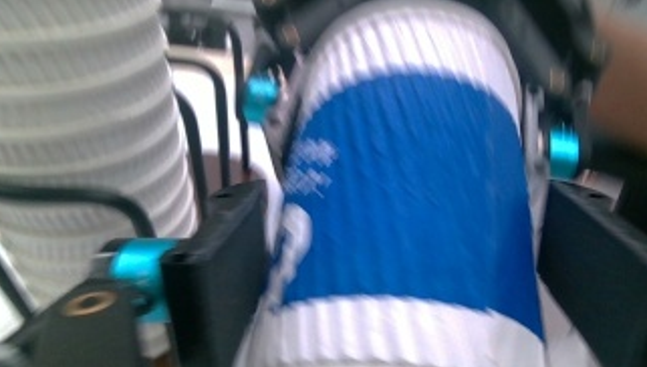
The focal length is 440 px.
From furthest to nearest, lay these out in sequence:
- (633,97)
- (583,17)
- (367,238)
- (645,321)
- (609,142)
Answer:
(609,142) > (633,97) > (583,17) > (367,238) > (645,321)

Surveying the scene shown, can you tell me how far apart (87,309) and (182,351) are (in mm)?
17

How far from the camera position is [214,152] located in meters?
0.372

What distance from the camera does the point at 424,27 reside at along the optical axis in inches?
5.04

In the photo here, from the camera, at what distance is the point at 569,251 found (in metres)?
0.088

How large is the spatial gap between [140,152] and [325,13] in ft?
0.274

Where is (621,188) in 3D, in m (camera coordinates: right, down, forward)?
(0.262, 0.004, 0.360)

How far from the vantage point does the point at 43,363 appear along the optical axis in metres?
0.053

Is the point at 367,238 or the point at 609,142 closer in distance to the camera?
the point at 367,238

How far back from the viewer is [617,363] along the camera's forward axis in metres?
0.073

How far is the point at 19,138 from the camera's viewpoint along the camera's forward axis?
144 millimetres

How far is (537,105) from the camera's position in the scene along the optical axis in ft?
0.470

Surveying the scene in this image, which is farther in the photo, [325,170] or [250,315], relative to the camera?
[325,170]

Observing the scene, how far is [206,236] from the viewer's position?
7.5cm

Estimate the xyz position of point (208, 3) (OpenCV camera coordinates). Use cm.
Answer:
(-69.7, -110.7, 282.2)

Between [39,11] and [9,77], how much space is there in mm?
21

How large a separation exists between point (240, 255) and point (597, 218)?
0.223 ft
